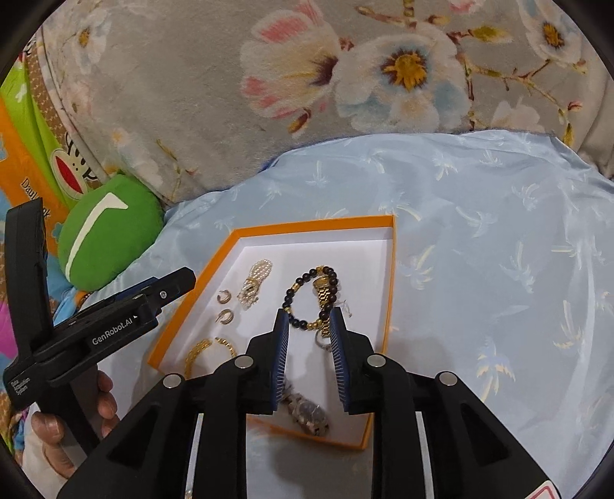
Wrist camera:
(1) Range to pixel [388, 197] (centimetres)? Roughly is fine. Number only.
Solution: 28
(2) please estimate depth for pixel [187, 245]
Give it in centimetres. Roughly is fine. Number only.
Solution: 37
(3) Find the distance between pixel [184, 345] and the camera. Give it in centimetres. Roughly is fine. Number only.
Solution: 23
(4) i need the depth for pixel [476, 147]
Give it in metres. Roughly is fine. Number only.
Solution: 0.26
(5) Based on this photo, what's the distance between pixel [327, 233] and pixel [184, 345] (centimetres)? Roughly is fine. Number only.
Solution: 21
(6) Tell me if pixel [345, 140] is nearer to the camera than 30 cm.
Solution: Nope
